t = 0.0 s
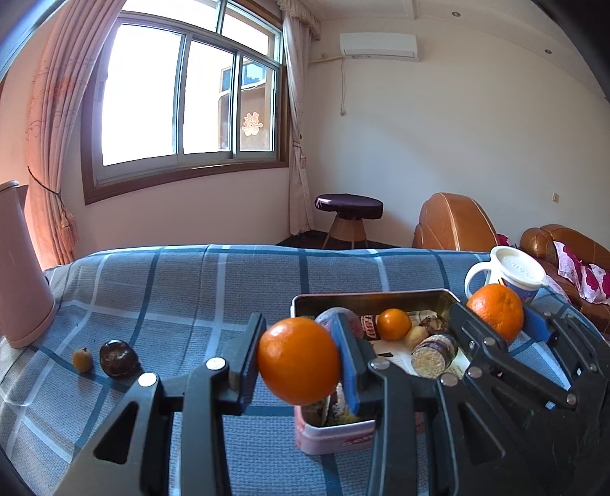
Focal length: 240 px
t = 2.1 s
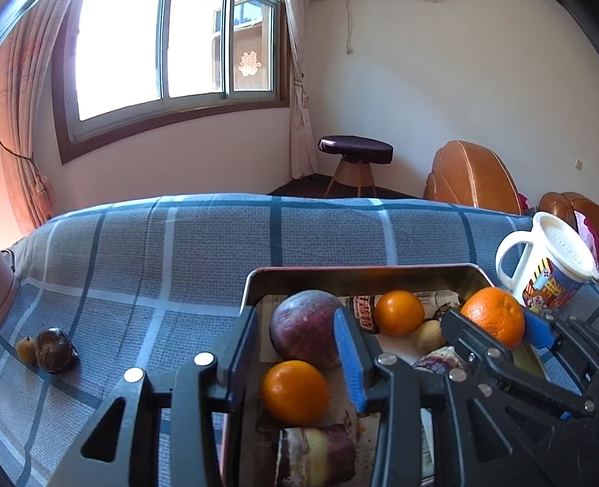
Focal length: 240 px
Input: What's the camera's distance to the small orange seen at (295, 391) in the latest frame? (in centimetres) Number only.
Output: 10
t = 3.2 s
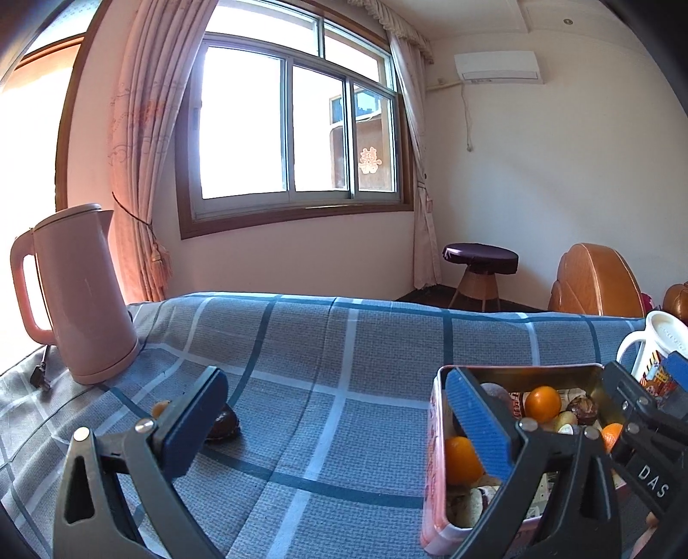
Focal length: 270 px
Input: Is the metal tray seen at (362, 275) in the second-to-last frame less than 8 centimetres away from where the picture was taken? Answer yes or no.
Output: No
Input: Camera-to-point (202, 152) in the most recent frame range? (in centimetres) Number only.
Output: 97
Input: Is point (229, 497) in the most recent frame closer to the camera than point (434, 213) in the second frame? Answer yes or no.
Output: Yes
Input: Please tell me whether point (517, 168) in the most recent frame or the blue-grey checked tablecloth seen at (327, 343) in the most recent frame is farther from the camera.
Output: point (517, 168) in the most recent frame
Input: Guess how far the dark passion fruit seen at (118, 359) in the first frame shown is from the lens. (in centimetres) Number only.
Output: 16
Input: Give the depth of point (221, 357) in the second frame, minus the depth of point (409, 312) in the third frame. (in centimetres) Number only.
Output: -21
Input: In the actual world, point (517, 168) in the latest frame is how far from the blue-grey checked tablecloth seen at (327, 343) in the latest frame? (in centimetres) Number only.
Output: 235
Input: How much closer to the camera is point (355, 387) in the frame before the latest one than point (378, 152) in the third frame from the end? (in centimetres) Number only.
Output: 199
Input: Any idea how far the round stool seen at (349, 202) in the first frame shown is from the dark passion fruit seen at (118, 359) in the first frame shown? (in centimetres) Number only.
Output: 188
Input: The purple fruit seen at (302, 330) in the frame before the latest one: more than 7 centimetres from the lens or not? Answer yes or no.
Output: Yes
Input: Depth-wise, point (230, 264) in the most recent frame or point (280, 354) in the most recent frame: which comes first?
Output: point (280, 354) in the most recent frame
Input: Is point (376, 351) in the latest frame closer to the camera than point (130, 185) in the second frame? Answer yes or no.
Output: Yes
